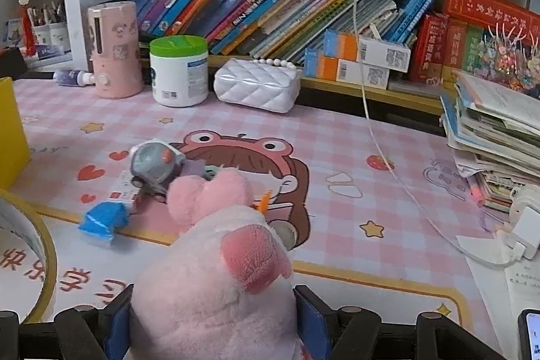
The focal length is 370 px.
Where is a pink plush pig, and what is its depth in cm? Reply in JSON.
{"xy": [219, 301], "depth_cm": 10.4}
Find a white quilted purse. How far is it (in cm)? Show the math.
Location: (259, 84)
Endpoints: (215, 73), (299, 90)
Apparent size = √((299 − 215)² + (90 − 73)²) = 86 px
True size ≈ 13.5 cm
Distance = focal length × true size ÷ apparent size = 370 × 13.5 ÷ 86 = 58.1 cm
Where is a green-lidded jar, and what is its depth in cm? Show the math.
Location: (178, 70)
Endpoints: (151, 72), (208, 71)
Apparent size = √((208 − 151)² + (72 − 71)²) = 57 px
True size ≈ 9.1 cm
Distance = focal length × true size ÷ apparent size = 370 × 9.1 ÷ 57 = 59.1 cm
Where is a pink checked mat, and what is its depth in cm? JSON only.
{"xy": [352, 153], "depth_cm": 47.7}
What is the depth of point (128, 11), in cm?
54.7
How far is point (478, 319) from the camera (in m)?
0.26
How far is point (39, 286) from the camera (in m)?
0.29
